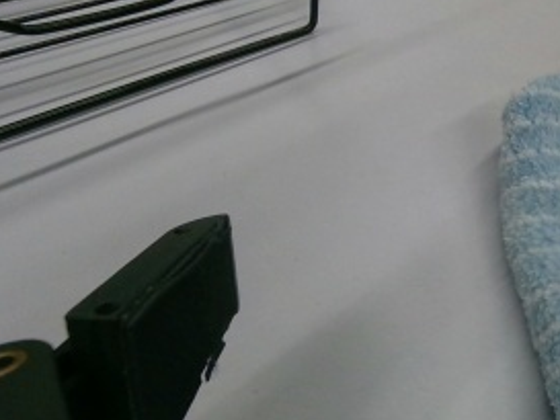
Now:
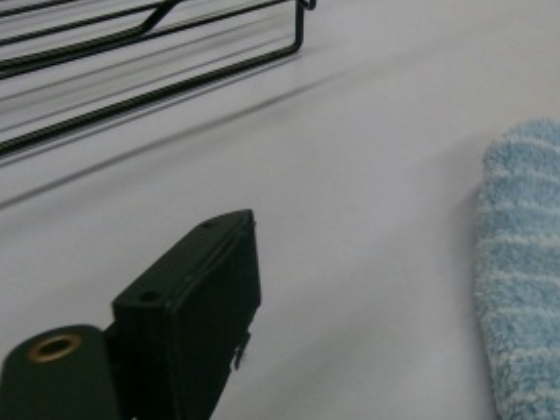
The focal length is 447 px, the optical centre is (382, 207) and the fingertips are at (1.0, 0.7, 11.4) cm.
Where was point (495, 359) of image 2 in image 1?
[530, 299]
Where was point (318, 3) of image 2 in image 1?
out of view
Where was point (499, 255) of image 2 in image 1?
[526, 200]
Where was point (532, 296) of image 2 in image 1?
out of view
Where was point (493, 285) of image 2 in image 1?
[521, 229]
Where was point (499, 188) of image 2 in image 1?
[521, 137]
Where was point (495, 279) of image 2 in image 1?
[523, 223]
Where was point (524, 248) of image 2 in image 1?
[550, 192]
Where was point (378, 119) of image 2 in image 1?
[395, 90]
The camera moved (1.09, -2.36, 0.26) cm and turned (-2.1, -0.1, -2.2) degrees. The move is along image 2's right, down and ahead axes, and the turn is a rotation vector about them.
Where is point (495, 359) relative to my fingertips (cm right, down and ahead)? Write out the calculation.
Match in image 1: (530, 299)
Lens distortion: small
Corrected for the turn = (530, 299) rotated by (2.1, 0.1, 2.2) degrees = (527, 288)
Shift in y = 288 - 359 = -71 px
Pixels from centre = 288 - 207 = 81 px
Depth = (focal length * move down - pixels from centre * move ahead) / shift = (447 * (-2.36) - 81 * 0.26) / (-71) = (-1054.92 - 21.06) / (-71) = -1075.98 / (-71) = 15.2 cm
Right of the camera = (x - centre x) * depth / focal length = (495 - 382) * 15.2 / 447 = 3.8 cm
Down from the camera = (y - centre y) * depth / focal length = (359 - 207) * 15.2 / 447 = 5.2 cm
Offset = (right, down, depth) - fingertips = (3.8, 5.2, 15.2) - (1.0, 0.7, 11.4) = (2.8, 4.5, 3.8) cm
Between the fingers? no
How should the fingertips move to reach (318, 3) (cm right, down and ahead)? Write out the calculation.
Match in image 1: out of view, so can't triangulate
Depth by eye: about 26.5 cm
Right of the camera = (x - centre x) * depth / focal length = (318 - 382) * 26.5 / 447 = -3.8 cm
Down from the camera = (y - centre y) * depth / focal length = (3 - 207) * 26.5 / 447 = -12.1 cm
Offset = (right, down, depth) - fingertips = (-3.8, -12.1, 26.5) - (1.0, 0.7, 11.4) = (-4.8, -12.8, 15.1) cm
Between the fingers? no
